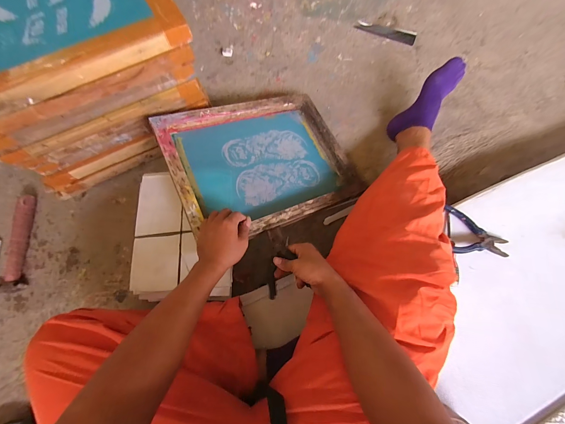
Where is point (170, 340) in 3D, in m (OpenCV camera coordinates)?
(-0.157, 0.180, 0.354)

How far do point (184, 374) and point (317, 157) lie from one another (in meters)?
0.597

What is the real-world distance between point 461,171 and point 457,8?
1.870 ft

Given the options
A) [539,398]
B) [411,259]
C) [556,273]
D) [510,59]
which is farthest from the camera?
[510,59]

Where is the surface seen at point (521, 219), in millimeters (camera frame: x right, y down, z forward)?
(572, 17, 606)

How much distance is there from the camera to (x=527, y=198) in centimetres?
61.4

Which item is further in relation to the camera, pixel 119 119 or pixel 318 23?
pixel 318 23

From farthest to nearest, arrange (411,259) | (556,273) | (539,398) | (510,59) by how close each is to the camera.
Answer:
(510,59), (556,273), (539,398), (411,259)

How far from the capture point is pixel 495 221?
0.624 meters

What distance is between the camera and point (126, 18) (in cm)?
49.8

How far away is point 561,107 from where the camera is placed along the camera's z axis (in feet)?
2.413

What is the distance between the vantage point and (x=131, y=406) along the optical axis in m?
0.288

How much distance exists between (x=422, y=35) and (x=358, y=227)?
716 millimetres

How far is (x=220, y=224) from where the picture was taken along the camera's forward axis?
1.606 ft

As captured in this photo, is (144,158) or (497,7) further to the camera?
(497,7)

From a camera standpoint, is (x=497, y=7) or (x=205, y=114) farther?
(x=497, y=7)

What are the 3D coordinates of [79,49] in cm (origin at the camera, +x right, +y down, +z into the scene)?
(-37.7, -30.1, 47.1)

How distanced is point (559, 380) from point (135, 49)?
42.05 inches

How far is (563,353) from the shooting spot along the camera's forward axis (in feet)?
1.752

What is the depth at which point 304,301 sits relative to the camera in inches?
23.22

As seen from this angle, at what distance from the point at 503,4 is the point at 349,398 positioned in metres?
1.235

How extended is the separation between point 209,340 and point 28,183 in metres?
0.741

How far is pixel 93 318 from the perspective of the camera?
459 millimetres
